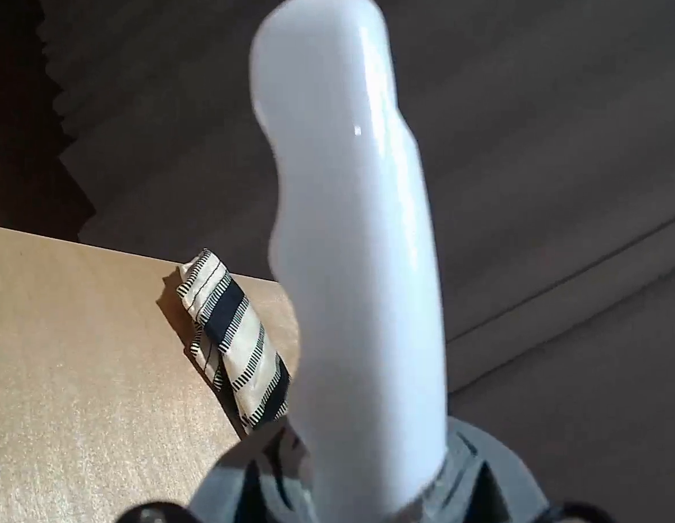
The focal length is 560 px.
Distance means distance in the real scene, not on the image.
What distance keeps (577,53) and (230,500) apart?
112.0 cm

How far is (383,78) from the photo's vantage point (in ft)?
0.284

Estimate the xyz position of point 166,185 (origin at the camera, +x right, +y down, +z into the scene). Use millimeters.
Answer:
(-406, -180, 1327)

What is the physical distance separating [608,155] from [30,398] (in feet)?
3.287

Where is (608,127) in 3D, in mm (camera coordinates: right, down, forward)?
(494, -247, 968)

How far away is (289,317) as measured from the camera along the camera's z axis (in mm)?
416

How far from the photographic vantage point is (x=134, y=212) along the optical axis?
1.352 metres

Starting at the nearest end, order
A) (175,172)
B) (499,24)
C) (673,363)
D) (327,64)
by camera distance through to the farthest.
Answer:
(327,64) < (673,363) < (499,24) < (175,172)

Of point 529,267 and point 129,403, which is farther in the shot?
point 529,267

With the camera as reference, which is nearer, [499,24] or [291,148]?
[291,148]

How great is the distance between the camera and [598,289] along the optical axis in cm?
94.5

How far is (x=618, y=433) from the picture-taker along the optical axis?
0.913 metres

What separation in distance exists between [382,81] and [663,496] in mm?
1051

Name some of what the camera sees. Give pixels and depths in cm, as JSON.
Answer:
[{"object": "handle", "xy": [362, 259], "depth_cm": 8.6}, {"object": "sleeve cuff", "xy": [232, 339], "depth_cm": 29.6}]

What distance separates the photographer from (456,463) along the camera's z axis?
9.7 centimetres

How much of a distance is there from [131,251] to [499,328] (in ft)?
2.849

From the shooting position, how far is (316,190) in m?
0.088

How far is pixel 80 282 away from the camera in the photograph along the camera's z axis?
25.3 cm
